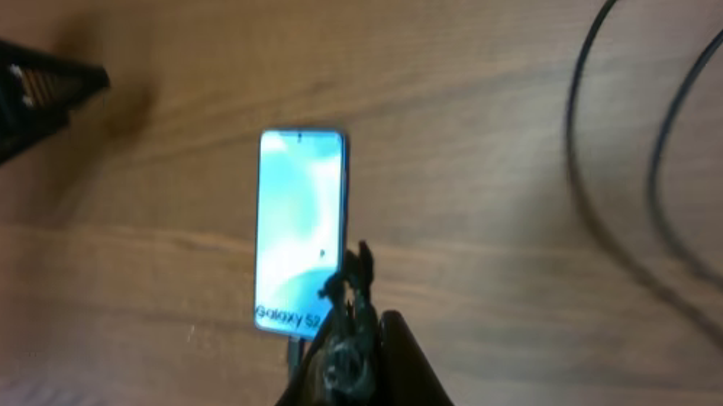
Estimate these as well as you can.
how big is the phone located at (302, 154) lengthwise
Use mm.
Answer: Approx. 158 millimeters.
